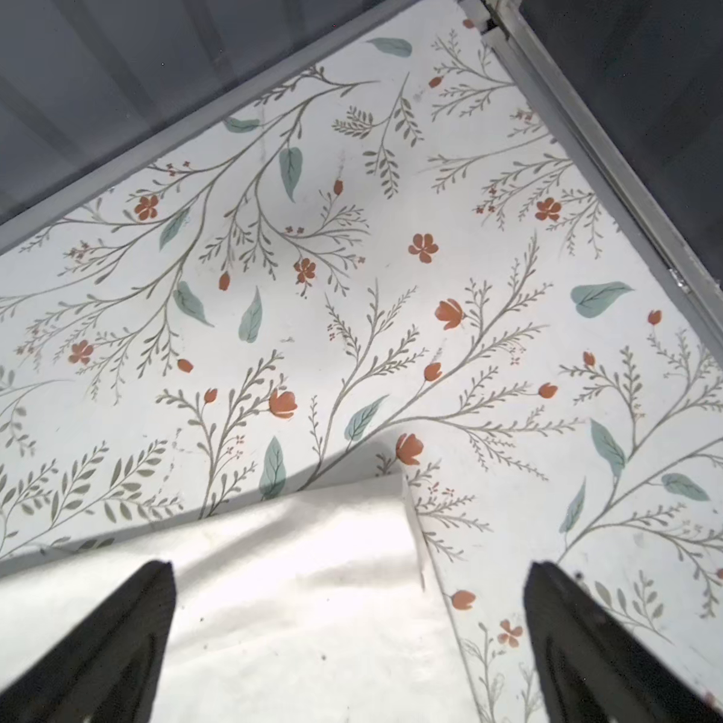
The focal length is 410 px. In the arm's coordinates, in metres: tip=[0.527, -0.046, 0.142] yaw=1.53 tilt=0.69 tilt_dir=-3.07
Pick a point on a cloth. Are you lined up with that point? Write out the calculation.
Cloth: at (314, 628)
Going straight down, the gripper lands at: (370, 506)
Offset right in the image ≈ -0.031 m
Offset up in the image ≈ -0.056 m
Image right, in the arm's axes = (cos(yaw), sin(yaw)) = (cos(1.53), sin(1.53)) = (0.041, 0.999)
Image up, in the arm's axes = (-sin(yaw), cos(yaw)) = (-0.999, 0.041)
Move = offset right * image right + offset up * image up = -0.031 * (0.041, 0.999) + (-0.056) * (-0.999, 0.041) = (0.055, -0.033) m
New position = tip + move = (0.527, -0.046) + (0.055, -0.033) = (0.582, -0.079) m
Length of the move = sqrt(0.055^2 + (-0.033)^2) = 0.064 m
Lined up (within 0.02 m)? 0.064 >= 0.02, so no
